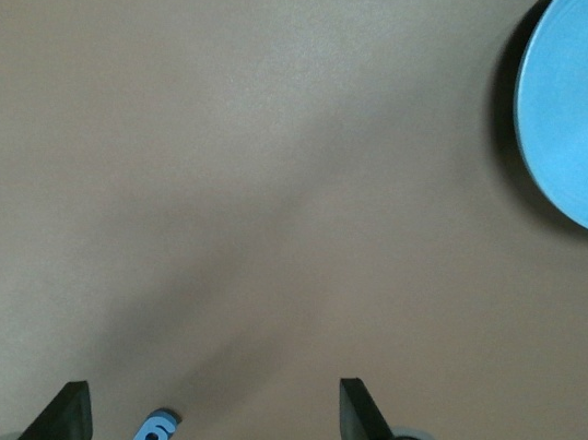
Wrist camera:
**Find the gripper displacement, left-right and up-down in the camera view, that aligns it with the blue plate at pixel <553, 87>.**
right by 22.3 centimeters and up by 14.3 centimeters

**Moving forward 6 centimeters along where it's aimed, does the hand stay short of the blue plate at pixel <553, 87>? Answer yes or no.**
yes

